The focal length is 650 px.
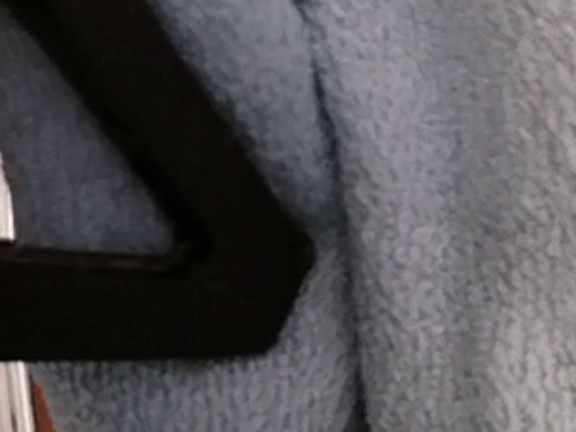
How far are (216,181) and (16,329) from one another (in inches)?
0.98

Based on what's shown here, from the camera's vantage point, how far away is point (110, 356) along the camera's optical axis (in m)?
0.06

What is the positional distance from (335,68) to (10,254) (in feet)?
0.14

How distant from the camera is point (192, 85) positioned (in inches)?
2.49

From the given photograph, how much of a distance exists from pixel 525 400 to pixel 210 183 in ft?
0.13

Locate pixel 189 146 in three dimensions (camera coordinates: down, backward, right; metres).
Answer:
(-0.007, -0.064, -0.010)

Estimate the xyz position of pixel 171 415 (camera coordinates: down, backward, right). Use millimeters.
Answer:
(24, -74, -13)

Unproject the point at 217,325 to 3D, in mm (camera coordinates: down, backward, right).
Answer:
(12, -70, -7)

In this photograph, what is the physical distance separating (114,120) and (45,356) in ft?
0.08

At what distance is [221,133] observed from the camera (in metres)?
0.07

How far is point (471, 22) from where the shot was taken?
0.07 metres

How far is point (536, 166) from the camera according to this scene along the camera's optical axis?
2.53 inches

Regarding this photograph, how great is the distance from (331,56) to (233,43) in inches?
0.49

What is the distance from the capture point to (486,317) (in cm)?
7.0

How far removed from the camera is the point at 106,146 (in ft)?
0.21

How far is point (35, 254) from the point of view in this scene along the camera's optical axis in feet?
0.20

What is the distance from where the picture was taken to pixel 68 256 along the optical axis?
0.206ft
